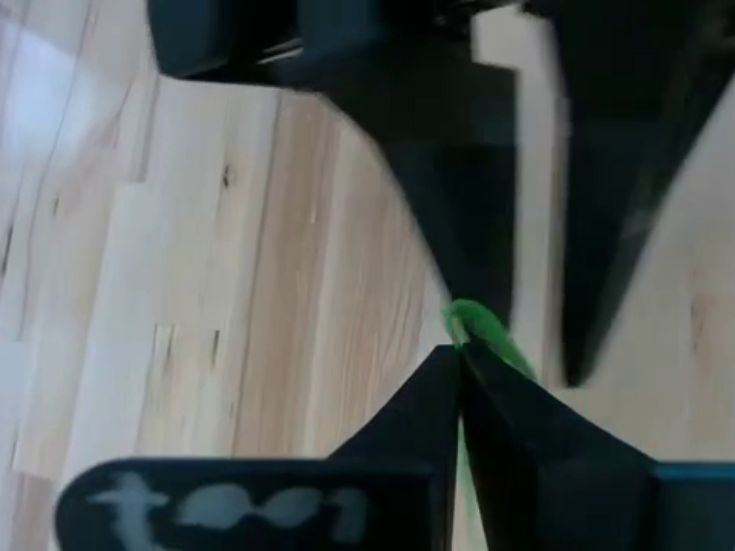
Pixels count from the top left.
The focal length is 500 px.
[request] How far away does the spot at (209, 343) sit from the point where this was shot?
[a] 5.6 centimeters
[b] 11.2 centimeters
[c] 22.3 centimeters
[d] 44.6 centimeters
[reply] c
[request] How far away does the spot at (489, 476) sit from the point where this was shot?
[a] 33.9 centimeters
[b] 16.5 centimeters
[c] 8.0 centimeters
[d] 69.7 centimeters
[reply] c
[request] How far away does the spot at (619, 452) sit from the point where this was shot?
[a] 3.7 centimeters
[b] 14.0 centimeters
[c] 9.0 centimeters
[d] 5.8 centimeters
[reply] d
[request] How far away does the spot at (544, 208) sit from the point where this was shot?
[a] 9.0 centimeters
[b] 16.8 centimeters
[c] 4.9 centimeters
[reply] b
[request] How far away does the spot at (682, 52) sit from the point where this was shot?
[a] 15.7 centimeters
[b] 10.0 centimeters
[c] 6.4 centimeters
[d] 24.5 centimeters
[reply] c
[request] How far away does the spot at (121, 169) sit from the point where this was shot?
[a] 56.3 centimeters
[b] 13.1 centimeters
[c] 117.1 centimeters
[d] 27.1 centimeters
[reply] d
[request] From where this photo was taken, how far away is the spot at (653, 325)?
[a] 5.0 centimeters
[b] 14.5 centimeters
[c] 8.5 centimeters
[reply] b
